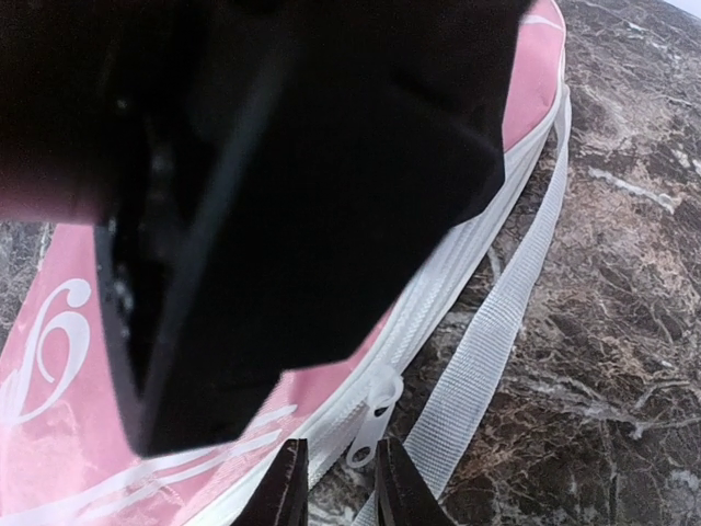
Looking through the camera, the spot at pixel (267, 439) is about 0.107 m away.
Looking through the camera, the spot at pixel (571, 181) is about 0.126 m away.
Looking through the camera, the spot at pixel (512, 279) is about 0.119 m away.
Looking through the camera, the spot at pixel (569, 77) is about 0.145 m away.
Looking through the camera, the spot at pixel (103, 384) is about 0.132 m away.
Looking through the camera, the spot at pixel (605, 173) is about 0.124 m away.
